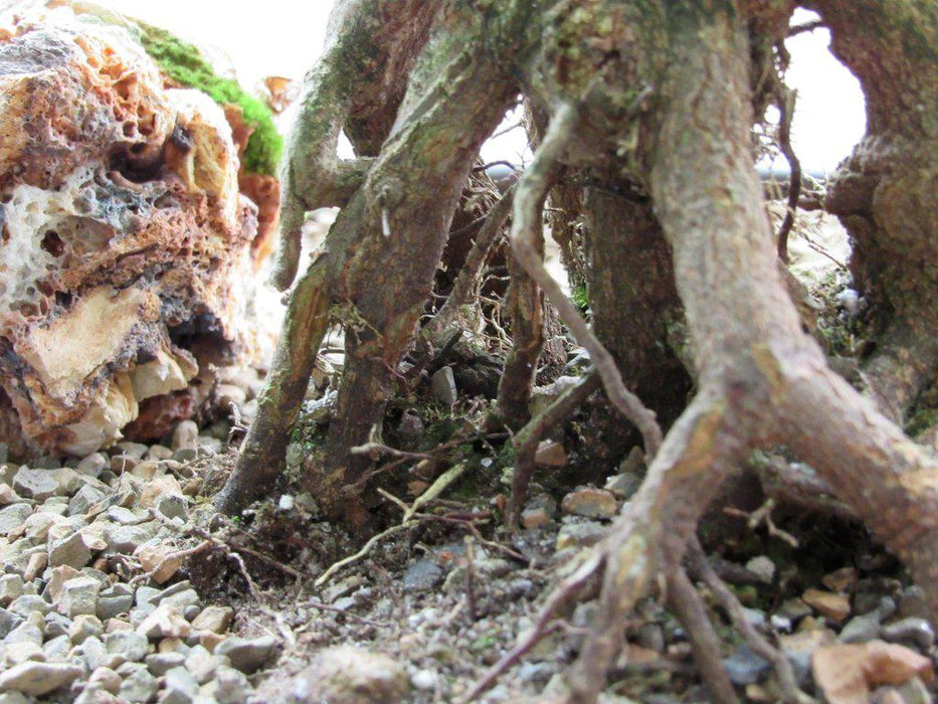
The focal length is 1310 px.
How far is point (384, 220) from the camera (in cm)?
22.1
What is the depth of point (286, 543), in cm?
23.9
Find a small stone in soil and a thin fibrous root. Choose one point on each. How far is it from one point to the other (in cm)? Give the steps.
Small stone in soil: pixel (590, 503), depth ≈ 21.7 cm
Thin fibrous root: pixel (550, 287), depth ≈ 18.8 cm
Offset across the image ≈ 3.5 cm
Depth offset = 21.7 - 18.8 = 2.9 cm
Straight-line distance = √(offset across the image² + depth offset²) = √(3.5² + 2.9²) = 4.5 cm
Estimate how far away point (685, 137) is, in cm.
19.2
